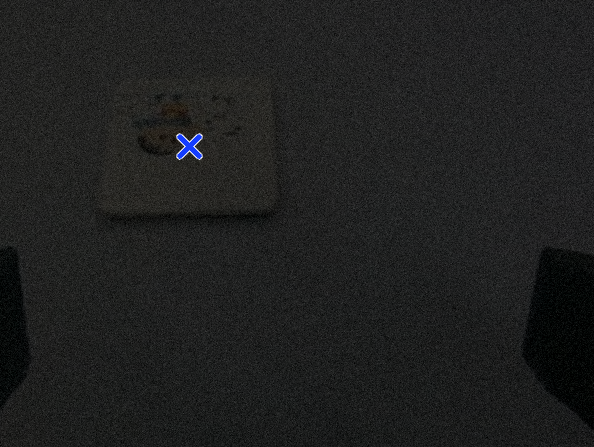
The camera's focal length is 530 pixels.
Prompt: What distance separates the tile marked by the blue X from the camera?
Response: 6.9 inches

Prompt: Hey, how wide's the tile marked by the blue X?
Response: 2.3 inches

